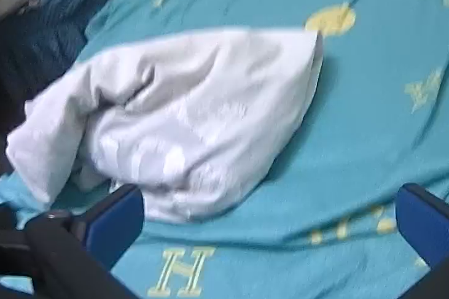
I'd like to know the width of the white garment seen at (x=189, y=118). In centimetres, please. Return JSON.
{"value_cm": 16.0}
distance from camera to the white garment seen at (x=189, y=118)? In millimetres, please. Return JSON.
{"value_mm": 362}
